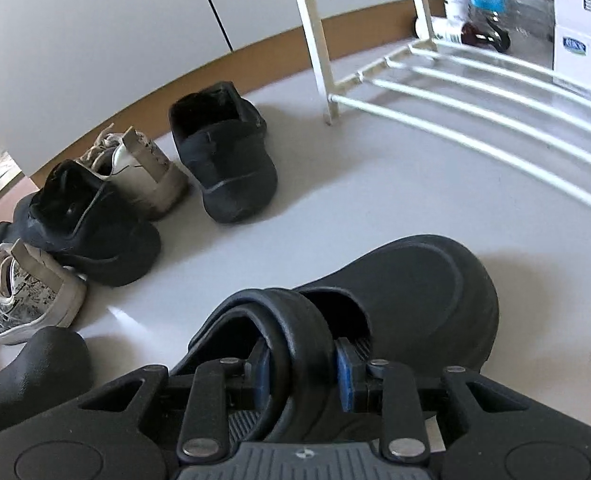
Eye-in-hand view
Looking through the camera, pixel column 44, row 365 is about 25 cm away.
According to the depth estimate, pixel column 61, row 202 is 36 cm from the camera.
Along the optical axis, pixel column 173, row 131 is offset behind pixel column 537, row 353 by 18 cm.
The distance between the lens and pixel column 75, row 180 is 37 cm.
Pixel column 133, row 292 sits 37 cm from the camera.
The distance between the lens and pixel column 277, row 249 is 34 cm.
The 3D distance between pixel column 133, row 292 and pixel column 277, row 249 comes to 18 cm.
